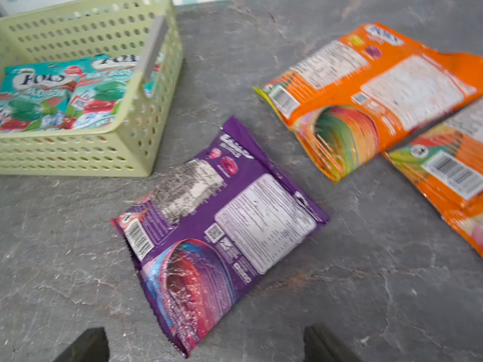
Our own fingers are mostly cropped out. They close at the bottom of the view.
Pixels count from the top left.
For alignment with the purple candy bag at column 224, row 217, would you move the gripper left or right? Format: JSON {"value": "right"}
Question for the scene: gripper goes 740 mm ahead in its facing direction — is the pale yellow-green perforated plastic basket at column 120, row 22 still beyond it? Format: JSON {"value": false}
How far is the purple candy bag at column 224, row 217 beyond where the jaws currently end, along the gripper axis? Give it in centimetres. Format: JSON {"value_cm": 12.6}
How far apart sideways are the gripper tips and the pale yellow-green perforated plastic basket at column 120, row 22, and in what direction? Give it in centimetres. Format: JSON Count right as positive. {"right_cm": -11.8}
